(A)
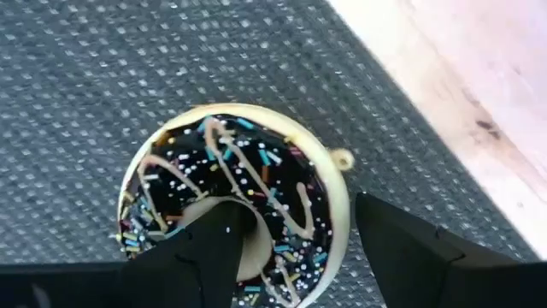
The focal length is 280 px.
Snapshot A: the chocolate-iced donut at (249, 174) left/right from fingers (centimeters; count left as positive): 2
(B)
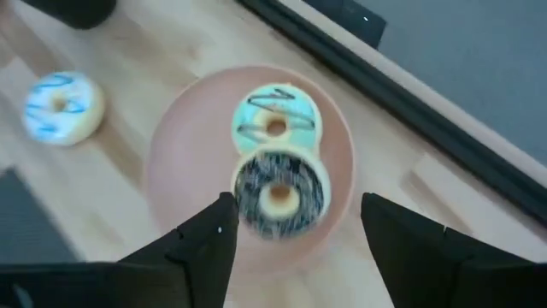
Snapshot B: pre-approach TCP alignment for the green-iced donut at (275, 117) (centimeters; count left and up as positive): [1, 0]
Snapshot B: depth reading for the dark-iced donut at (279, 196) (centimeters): 21
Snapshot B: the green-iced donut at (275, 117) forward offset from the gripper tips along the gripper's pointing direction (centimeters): 14
